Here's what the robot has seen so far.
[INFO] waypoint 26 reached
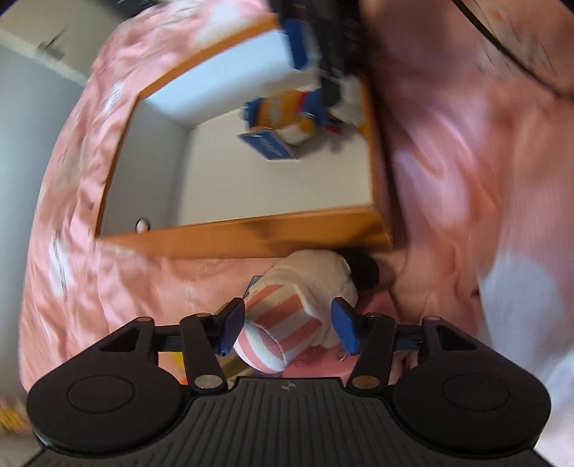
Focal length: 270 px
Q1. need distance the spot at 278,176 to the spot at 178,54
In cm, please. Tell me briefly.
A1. ~30.8 cm

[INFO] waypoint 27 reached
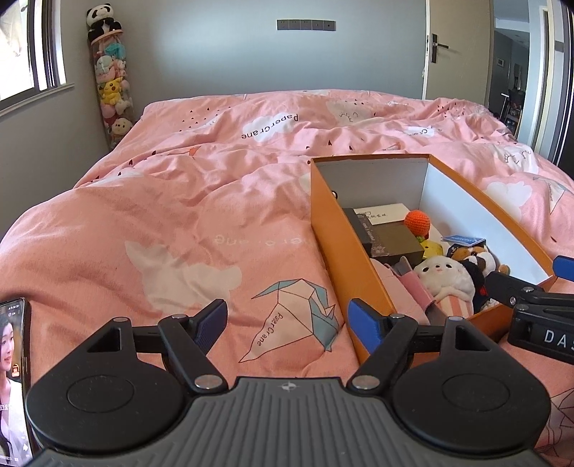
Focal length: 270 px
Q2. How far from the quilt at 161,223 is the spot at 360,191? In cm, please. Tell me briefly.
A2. Roughly 31.2 cm in a straight line.

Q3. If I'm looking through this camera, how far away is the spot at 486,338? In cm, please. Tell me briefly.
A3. Roughly 6.7 cm.

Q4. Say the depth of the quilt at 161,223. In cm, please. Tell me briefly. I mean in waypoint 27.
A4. It's about 35.5 cm away.

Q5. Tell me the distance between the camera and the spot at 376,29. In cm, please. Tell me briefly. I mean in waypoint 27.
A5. Around 149.1 cm.

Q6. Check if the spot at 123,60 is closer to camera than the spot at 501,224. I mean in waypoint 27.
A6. no

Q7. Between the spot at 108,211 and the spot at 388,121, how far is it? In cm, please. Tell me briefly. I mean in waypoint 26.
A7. Just about 32.2 cm.

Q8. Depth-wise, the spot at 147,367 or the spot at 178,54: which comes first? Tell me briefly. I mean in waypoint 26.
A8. It's the spot at 147,367.

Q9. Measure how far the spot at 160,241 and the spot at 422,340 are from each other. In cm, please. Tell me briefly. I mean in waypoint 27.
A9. Approximately 32.7 cm.

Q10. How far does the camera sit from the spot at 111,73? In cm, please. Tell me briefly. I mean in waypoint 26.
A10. It's 74.3 cm away.

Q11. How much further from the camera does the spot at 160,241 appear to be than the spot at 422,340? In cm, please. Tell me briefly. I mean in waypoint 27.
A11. 24.3 cm behind.

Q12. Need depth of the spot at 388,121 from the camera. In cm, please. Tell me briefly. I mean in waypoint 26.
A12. Close to 21.1 cm.

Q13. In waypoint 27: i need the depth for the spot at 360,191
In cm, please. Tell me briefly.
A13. 42.3 cm, roughly.

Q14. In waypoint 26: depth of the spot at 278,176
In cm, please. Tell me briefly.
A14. Somewhere near 29.9 cm.

